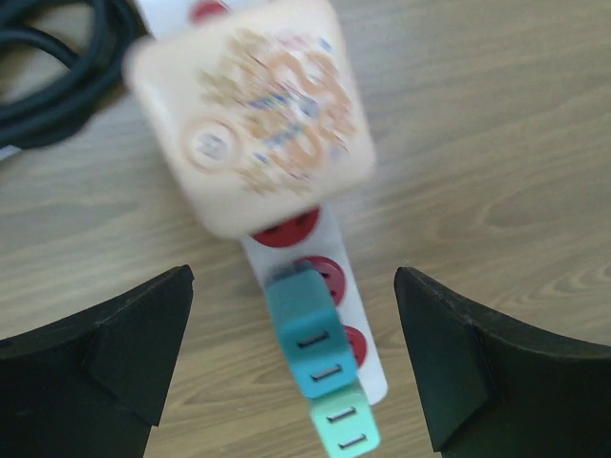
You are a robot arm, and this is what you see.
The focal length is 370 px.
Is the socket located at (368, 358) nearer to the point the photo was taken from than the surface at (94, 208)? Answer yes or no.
No
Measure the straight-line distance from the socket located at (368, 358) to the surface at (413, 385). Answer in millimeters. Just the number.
80
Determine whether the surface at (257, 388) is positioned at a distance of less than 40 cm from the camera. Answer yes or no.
Yes
